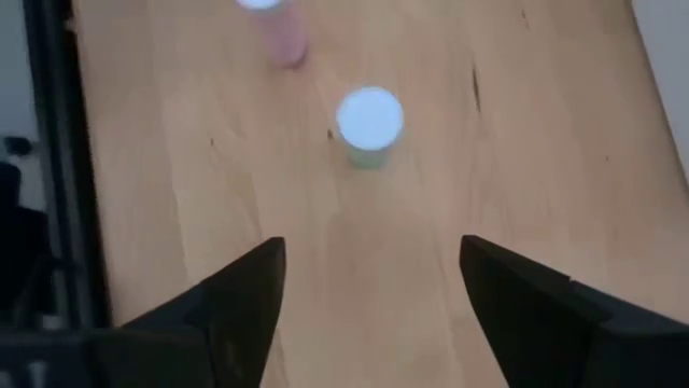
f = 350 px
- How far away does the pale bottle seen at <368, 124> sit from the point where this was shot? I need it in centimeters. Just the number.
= 13.8
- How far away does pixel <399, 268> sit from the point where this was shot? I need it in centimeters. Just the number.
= 19.1
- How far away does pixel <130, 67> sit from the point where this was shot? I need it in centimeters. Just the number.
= 21.0
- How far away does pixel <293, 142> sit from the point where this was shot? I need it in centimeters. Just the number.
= 20.1
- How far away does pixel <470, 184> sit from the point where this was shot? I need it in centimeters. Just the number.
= 19.4
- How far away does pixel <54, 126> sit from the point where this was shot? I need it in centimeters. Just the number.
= 20.4
